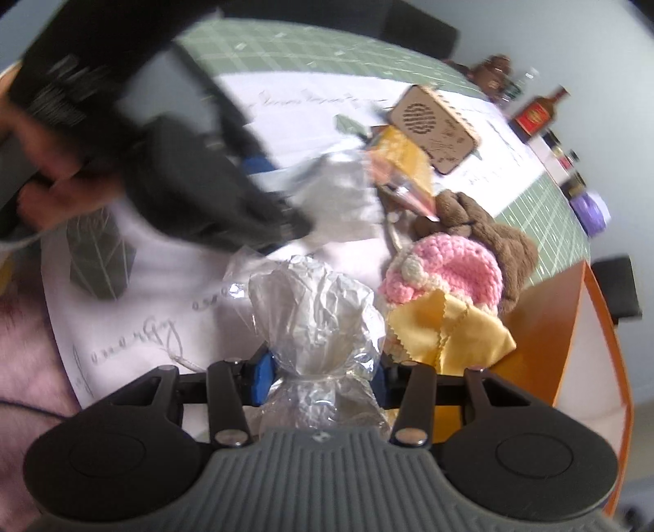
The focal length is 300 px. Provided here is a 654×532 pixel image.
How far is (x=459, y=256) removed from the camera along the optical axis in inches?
7.19

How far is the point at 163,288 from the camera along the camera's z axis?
170mm

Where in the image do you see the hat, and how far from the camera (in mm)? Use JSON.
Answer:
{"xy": [450, 262], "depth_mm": 186}

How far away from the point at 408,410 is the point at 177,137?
0.104 metres

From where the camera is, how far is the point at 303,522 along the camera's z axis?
0.114 feet

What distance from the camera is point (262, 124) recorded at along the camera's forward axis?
0.267 metres

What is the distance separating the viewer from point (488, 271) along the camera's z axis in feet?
0.602

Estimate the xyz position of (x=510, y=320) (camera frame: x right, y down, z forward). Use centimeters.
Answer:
(17.2, 4.1, 24.1)

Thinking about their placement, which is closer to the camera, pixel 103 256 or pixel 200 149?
pixel 200 149

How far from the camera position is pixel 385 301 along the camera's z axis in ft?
0.621

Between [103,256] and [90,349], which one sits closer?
[90,349]

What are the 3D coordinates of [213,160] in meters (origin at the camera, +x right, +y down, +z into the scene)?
(-0.041, -0.043, 0.105)

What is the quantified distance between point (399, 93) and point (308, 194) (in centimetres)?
39.9

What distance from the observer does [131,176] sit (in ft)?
0.255

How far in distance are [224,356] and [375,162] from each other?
7.14 inches

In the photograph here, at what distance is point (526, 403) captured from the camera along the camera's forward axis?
0.208 feet

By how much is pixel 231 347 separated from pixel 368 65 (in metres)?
0.523

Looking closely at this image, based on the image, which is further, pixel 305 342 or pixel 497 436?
pixel 305 342
